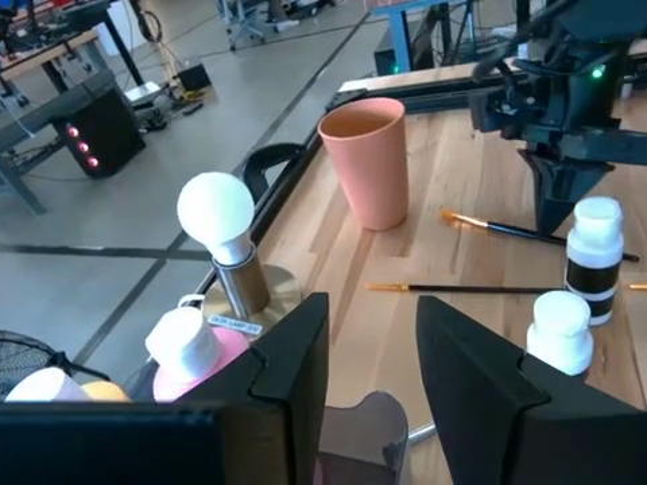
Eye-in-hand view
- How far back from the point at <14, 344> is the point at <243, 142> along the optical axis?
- The gap is 6.1 feet.
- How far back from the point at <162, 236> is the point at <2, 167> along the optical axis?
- The gap is 1.7 feet.
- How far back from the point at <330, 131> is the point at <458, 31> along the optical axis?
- The gap is 7.3 feet.
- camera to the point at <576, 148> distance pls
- Maybe 1.0 feet.
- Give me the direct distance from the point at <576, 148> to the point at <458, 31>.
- Just about 9.1 feet.
